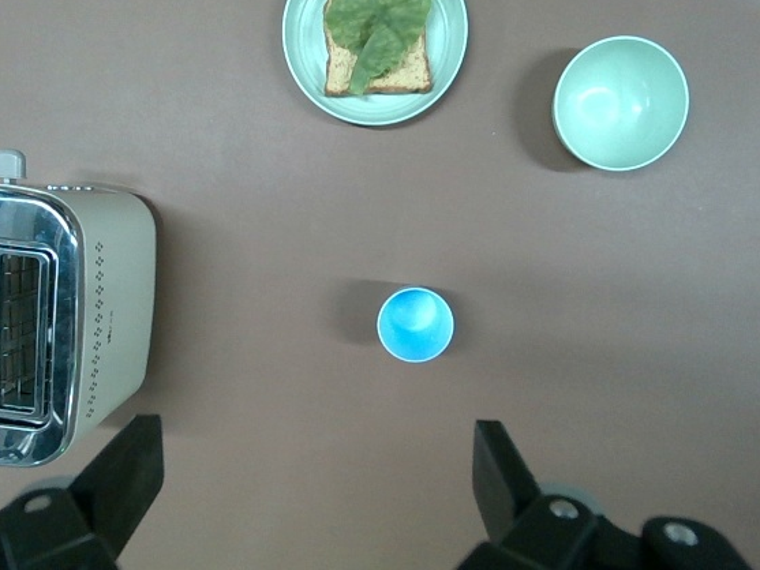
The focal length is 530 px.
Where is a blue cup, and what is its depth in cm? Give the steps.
Pixel: (416, 321)
Edges: (378, 324), (453, 324)
Span in pixels = 453 - 378 = 75 px
True span ~ 8.2 cm
Depth = focal length * true span / span in pixels = 530 * 8.2 / 75 = 57.9 cm
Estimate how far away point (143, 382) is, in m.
0.643
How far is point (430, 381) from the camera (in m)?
0.628
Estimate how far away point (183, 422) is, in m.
0.646
